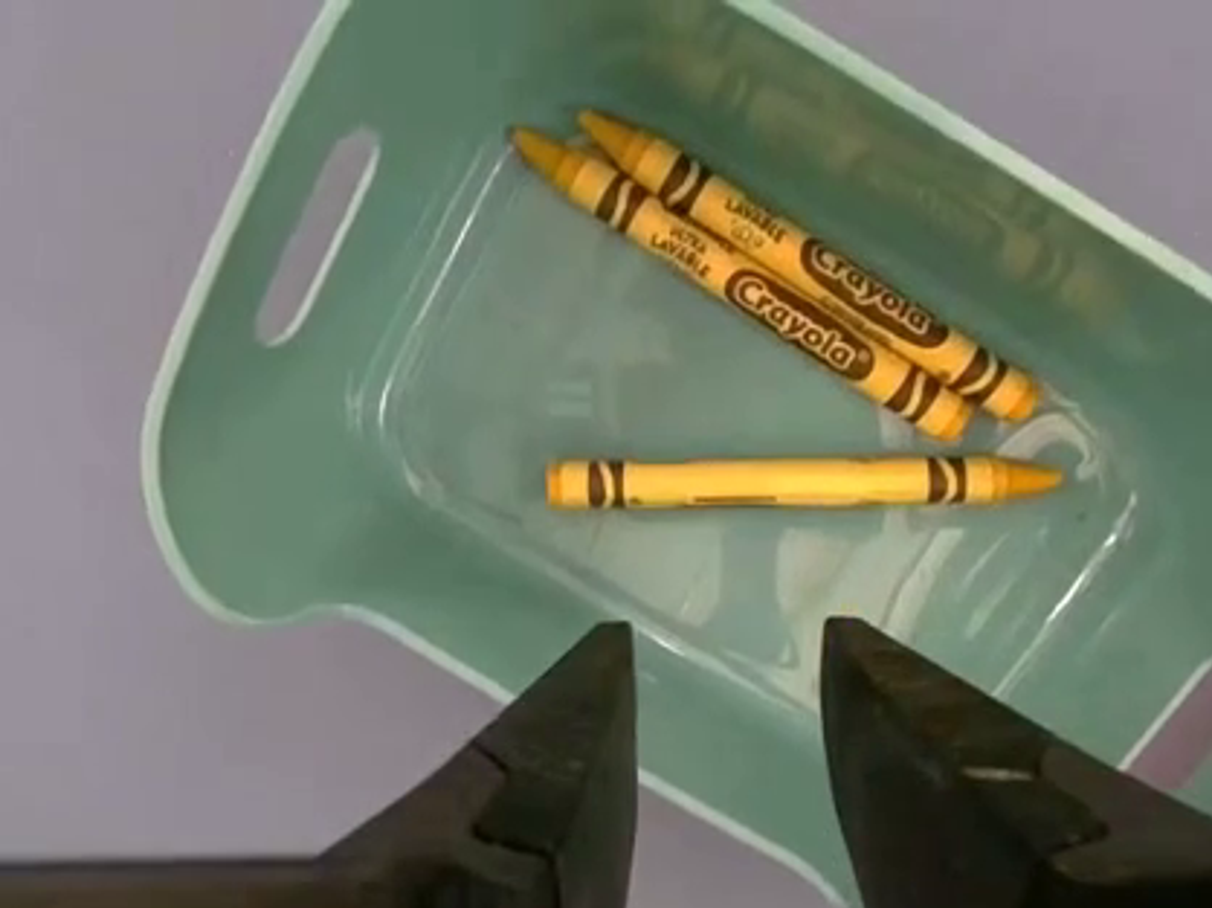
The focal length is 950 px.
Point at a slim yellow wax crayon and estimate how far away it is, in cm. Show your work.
Position in the image: (827, 480)
Edge pixels: (546, 484), (1059, 480)
Size in pixels = sqrt((1059 - 546)^2 + (484 - 480)^2) = 513 px
Actual size ≈ 9.3 cm
Distance from the camera = focal length * actual size / size in pixels = 950 * 9.3 / 513 = 17.2 cm
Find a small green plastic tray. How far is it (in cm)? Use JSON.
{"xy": [1190, 604], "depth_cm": 15.4}
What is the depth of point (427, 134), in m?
0.145
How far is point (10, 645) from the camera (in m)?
0.205
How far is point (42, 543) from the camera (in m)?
0.199
